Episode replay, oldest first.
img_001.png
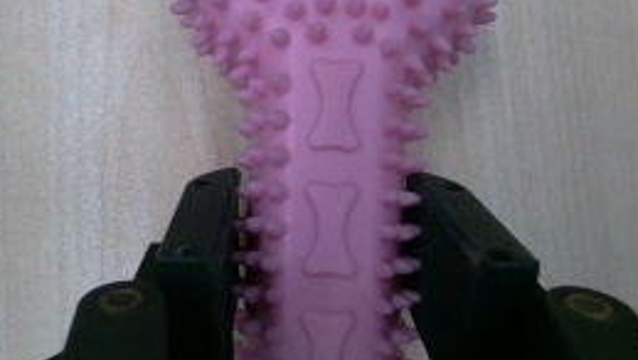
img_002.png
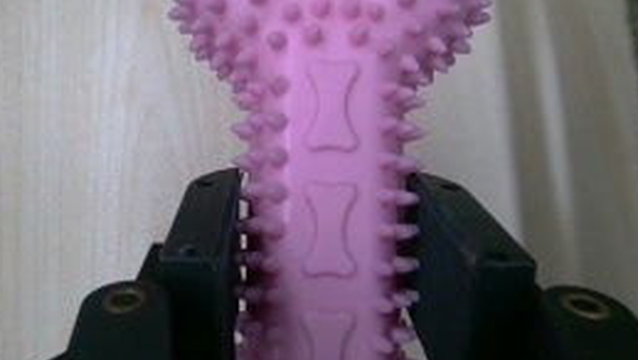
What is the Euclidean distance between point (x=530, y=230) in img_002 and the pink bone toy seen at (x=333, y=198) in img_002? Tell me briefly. Best guess: 12.6 cm.
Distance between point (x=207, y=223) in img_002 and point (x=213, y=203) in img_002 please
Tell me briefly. That's roughly 0.7 cm.
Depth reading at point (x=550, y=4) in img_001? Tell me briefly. I'd say 12.3 cm.
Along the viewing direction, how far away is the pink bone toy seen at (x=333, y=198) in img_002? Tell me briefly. 7.5 cm, roughly.
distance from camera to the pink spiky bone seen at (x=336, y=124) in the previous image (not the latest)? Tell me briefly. 7.5 cm.
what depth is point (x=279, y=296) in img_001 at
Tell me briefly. I'd estimate 7.4 cm.
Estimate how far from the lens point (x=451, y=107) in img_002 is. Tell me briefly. It's about 18.7 cm away.
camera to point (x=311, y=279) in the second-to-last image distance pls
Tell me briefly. About 7.4 cm from the camera.
